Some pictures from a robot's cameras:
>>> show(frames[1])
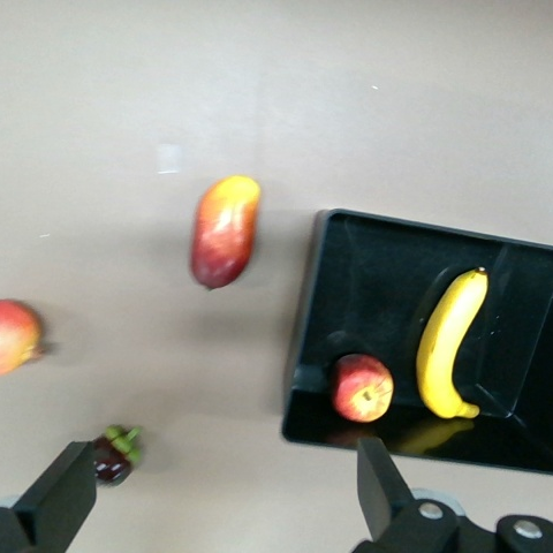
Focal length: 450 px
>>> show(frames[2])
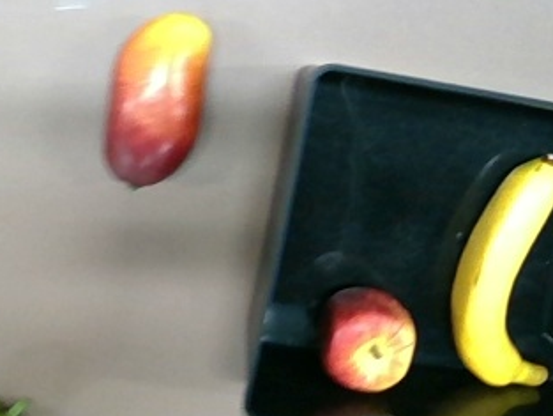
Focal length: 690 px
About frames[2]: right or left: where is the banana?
Right
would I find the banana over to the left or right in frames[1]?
Right
